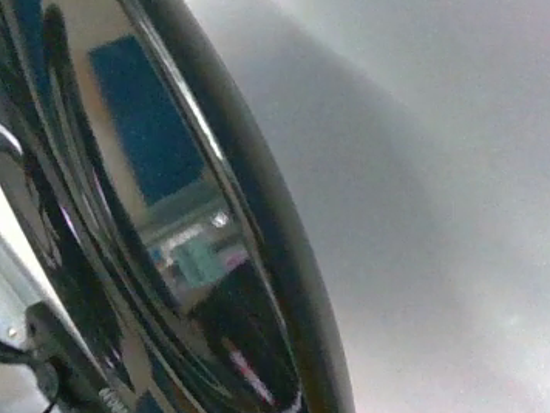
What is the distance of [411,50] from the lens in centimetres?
13.5

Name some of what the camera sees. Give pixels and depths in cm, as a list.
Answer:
- glossy black plate (155, 195): 14.2 cm

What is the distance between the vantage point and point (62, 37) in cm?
13.8

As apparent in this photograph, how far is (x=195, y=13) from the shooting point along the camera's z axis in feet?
0.61

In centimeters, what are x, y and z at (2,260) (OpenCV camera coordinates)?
(-17.4, 3.6, 40.6)

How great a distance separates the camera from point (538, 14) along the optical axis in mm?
112

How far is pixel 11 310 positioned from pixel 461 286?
0.36m

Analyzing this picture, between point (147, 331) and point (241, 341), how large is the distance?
0.117ft

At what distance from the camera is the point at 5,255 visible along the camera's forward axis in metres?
0.40

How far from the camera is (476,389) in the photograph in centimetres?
15.0

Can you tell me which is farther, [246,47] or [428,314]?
[246,47]

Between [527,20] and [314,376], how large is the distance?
3.23 inches

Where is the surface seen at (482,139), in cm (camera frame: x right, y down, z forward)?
(4.5, -1.4, 12.8)

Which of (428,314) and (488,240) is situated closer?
(488,240)

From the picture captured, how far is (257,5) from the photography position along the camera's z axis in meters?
0.17

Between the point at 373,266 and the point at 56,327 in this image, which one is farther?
the point at 56,327

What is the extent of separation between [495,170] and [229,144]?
80 millimetres

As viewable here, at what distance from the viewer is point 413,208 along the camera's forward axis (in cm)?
14.8
